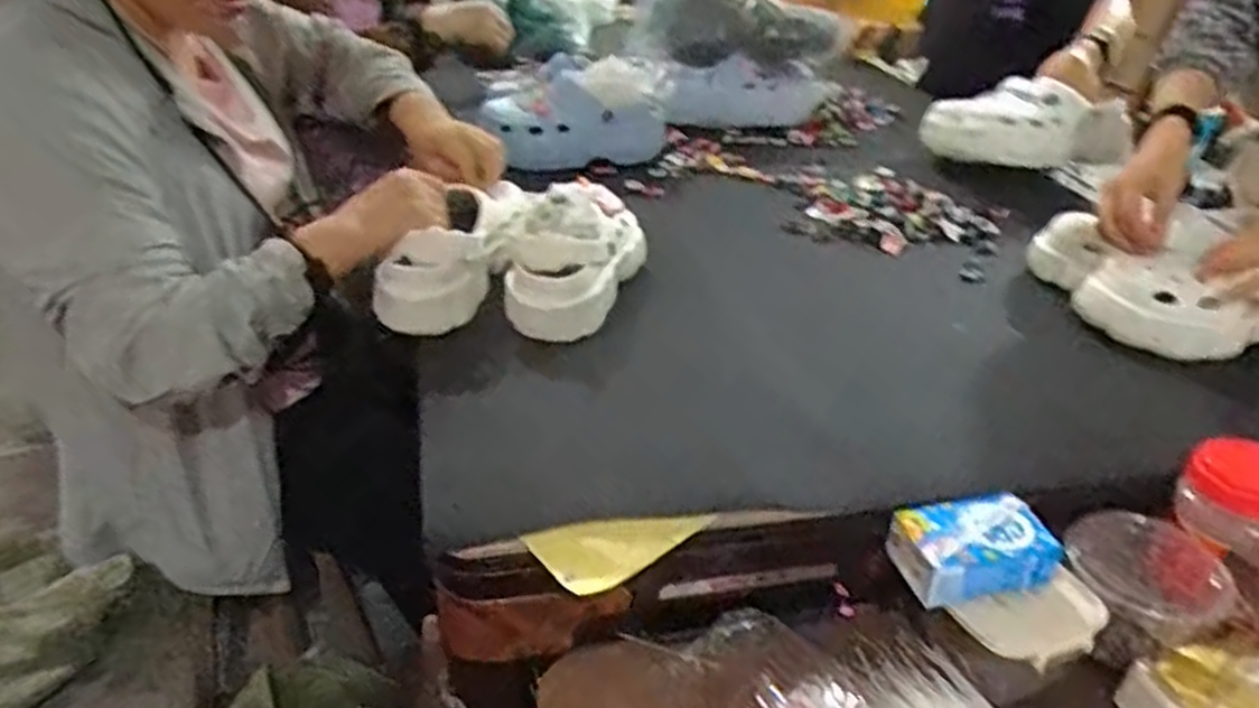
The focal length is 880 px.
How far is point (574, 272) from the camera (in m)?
0.867
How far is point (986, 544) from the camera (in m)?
0.647
